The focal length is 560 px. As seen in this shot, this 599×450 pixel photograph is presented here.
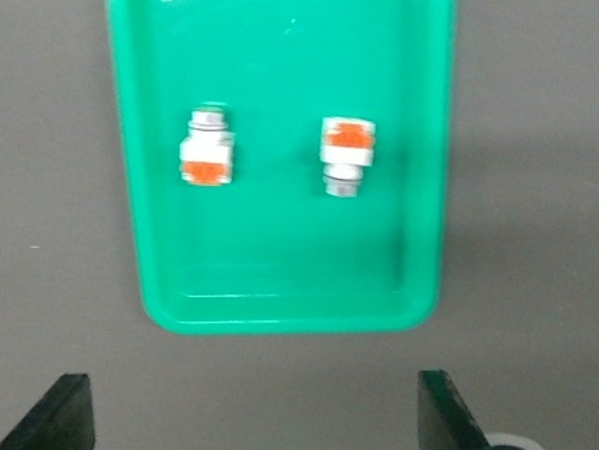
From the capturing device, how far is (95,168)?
1.609 feet

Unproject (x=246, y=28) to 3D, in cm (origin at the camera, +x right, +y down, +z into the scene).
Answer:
(-4.3, -16.1, 44.8)

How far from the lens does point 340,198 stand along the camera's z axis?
500mm

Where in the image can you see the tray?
[290, 279]

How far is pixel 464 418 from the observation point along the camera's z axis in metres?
0.124

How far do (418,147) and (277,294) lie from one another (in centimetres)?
18.9

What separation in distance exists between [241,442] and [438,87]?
1.343ft

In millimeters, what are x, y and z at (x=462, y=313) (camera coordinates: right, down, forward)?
(157, 85, 542)

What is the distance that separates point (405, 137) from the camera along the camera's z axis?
1.572 ft

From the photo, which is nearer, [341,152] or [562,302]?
[341,152]

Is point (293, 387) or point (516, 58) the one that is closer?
point (516, 58)

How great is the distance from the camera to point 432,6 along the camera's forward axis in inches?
16.42

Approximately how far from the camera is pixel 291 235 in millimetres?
512

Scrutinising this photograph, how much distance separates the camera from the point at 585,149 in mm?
486

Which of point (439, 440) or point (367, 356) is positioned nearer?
point (439, 440)

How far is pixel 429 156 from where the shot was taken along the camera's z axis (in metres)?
0.458

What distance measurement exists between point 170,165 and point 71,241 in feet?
0.403

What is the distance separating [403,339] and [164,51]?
34.7 cm
